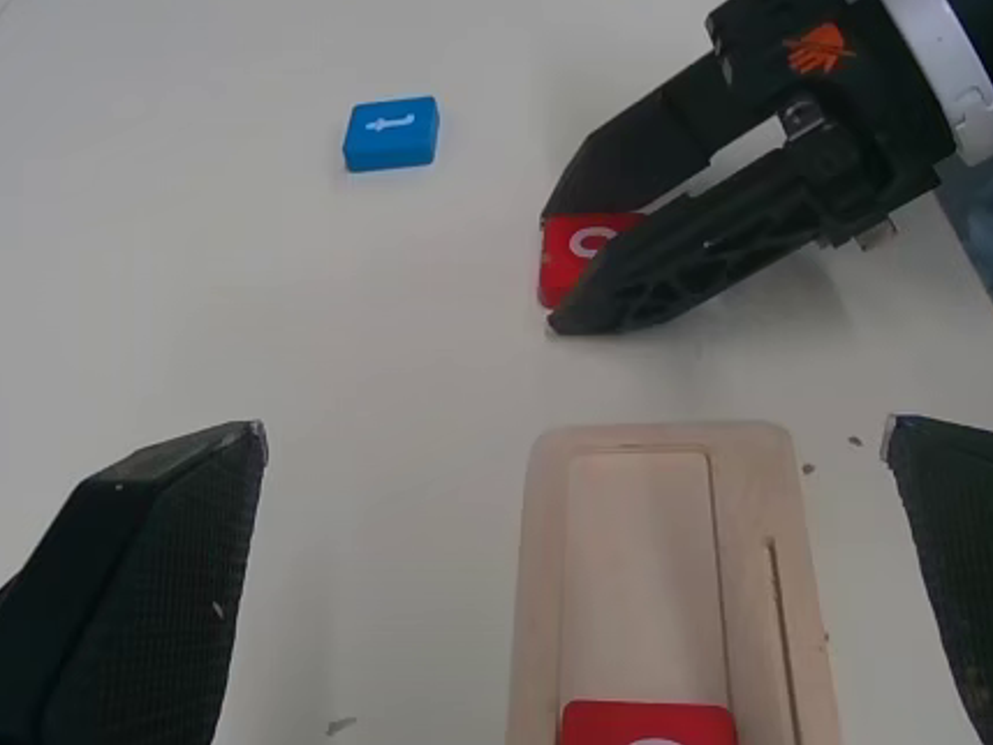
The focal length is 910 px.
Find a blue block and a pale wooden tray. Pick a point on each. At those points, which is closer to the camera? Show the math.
Blue block: at (390, 135), depth ~ 30.3 cm
Pale wooden tray: at (667, 568), depth ~ 18.2 cm
Compare the depths: 18.2 < 30.3
Closer: pale wooden tray
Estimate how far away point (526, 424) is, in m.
0.217
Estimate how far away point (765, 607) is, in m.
0.171
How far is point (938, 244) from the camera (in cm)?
23.6
